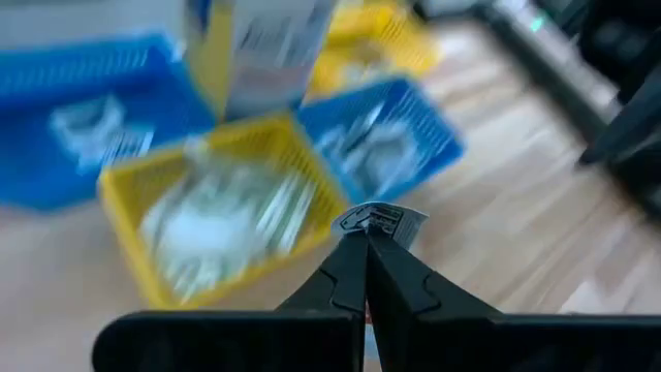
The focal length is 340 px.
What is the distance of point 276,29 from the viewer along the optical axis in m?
0.208

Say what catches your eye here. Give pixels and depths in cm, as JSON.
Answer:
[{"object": "yellow bin", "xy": [223, 223], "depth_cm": 24.1}, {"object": "small white packet", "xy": [377, 219], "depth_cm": 10.8}, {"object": "blue bin", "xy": [398, 140], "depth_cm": 33.4}]

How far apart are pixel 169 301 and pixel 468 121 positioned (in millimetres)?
415

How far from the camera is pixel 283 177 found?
0.306 m

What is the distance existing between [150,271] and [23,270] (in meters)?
0.105

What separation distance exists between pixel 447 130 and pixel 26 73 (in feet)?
1.224

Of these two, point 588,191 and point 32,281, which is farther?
point 588,191

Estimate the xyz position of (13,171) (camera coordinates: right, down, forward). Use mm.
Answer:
(-246, -14, 255)

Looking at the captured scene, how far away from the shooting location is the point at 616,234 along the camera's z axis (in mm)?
444

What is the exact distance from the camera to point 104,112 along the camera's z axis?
0.297 m

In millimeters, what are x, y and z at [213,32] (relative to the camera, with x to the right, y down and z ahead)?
(-77, -101, 215)

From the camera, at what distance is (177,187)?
252 mm

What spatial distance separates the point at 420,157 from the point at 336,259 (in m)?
0.318

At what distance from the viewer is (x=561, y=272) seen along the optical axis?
38.6cm

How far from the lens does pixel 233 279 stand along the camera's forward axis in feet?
0.744

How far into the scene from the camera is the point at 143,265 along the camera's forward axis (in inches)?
8.20

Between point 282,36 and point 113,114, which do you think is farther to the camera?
point 113,114

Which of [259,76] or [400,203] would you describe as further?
[400,203]
